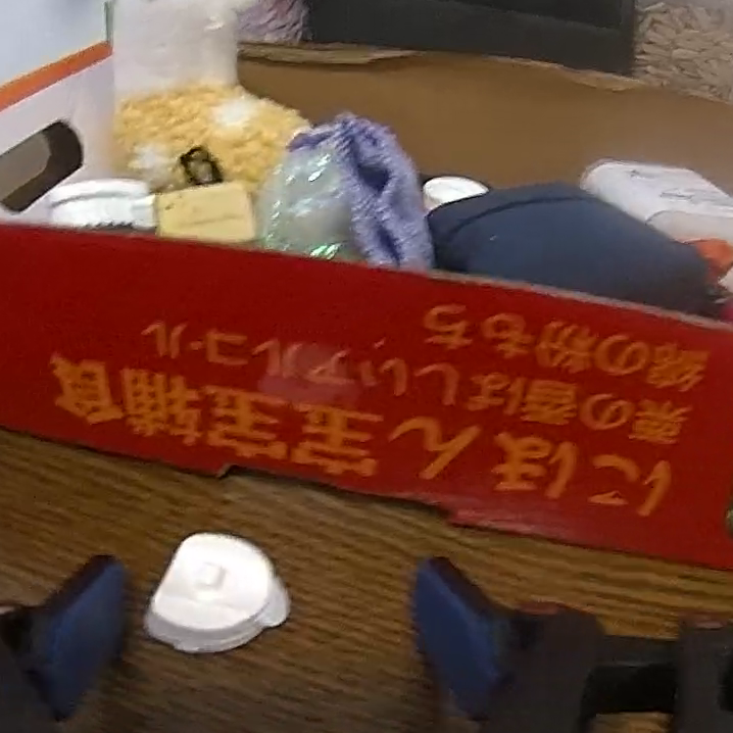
Is the breadth of the white cap at [221, 592] smaller than 0.01 m?

no

What distance separates the box at [510, 408] from the white cap at [221, 592]? Tell me briefly.

0.075 m

